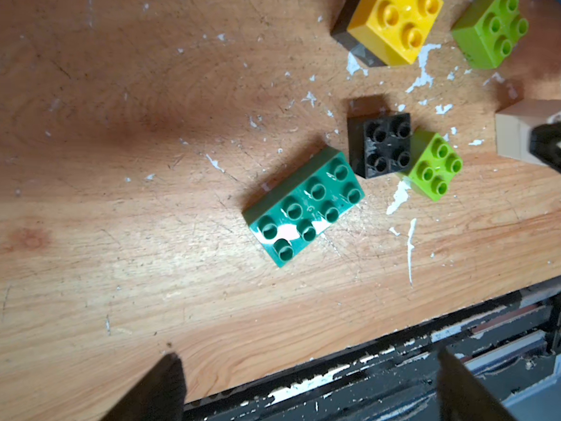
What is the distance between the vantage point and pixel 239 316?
0.681 ft

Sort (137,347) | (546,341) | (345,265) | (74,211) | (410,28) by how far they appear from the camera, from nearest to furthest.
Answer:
(410,28), (74,211), (137,347), (345,265), (546,341)

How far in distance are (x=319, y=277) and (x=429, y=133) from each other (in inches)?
4.48

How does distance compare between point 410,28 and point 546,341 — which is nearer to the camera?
point 410,28

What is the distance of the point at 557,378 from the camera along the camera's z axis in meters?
0.37

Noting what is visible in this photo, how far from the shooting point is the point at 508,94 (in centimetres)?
22.1

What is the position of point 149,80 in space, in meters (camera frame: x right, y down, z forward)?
(-0.061, -0.058, 0.152)

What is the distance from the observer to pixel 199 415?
22.6 cm

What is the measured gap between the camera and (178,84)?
156 mm

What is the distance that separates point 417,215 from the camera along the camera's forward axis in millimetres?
228

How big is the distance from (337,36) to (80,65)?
12.3cm

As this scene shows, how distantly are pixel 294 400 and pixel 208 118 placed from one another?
0.20 meters

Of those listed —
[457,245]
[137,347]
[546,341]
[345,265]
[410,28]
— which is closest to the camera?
[410,28]

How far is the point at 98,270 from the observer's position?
0.568ft

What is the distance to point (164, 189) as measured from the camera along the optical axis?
0.17m

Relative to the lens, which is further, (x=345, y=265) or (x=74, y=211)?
(x=345, y=265)

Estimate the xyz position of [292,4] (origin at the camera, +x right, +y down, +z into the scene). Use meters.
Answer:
(0.007, -0.100, 0.159)

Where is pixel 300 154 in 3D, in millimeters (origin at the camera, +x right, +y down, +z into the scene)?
(13, -32, 187)

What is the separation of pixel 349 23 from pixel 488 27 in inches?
3.59

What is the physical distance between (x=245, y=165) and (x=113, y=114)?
0.07 m

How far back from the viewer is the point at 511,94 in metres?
0.22

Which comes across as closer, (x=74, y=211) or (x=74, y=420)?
(x=74, y=211)
